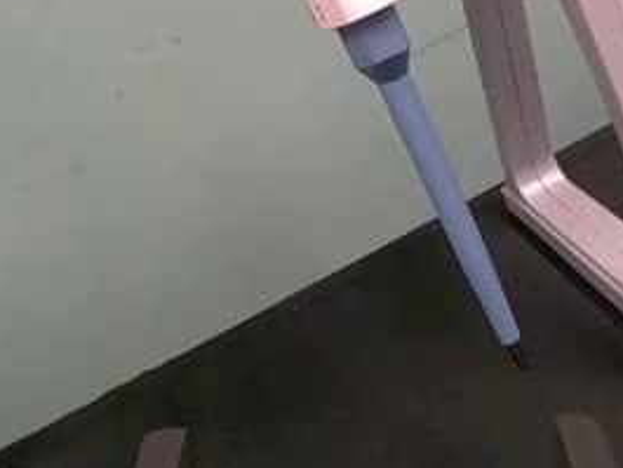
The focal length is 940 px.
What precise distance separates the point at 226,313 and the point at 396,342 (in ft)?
1.201

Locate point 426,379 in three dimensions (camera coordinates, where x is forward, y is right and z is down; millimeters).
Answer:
(345, 42, 52)

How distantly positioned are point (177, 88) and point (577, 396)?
41.8 centimetres

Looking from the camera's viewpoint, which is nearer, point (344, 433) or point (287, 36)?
point (344, 433)

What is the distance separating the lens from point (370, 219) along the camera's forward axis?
2.370ft

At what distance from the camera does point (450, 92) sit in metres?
0.697

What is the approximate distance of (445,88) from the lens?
0.695 m

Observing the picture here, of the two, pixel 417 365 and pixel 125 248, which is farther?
pixel 125 248

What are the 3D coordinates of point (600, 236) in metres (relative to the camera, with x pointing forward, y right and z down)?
(0.347, 0.108, 0.001)

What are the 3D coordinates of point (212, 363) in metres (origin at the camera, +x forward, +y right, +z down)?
(0.412, -0.042, 0.054)

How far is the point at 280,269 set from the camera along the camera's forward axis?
719mm

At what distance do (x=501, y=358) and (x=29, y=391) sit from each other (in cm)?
47.4

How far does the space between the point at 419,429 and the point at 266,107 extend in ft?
1.265

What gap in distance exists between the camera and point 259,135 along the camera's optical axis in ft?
2.227

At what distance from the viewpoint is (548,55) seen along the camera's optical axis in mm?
736

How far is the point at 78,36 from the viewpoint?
2.035ft

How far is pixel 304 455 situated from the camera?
34.0 cm

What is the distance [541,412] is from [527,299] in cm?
5.6

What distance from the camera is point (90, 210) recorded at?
2.198ft

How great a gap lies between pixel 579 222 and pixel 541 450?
98mm
